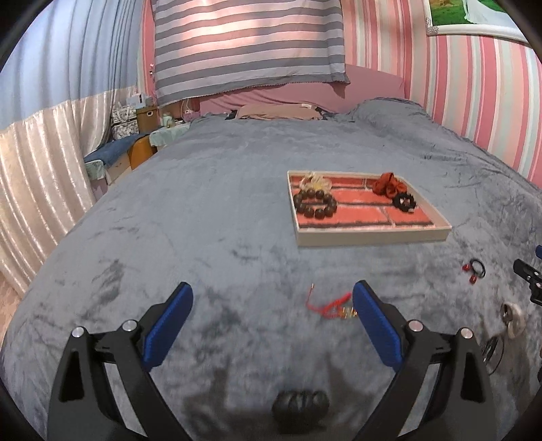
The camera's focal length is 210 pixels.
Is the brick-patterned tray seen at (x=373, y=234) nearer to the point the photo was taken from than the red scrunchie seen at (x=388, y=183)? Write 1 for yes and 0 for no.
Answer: 1
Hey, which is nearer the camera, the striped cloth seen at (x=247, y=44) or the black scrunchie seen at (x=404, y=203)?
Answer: black scrunchie
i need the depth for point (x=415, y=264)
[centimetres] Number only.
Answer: 28.3
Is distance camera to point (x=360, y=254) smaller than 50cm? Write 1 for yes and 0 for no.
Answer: 1
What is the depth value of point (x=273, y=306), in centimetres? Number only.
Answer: 24.2
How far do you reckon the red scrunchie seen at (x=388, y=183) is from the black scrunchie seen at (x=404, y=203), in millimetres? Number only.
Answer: 62
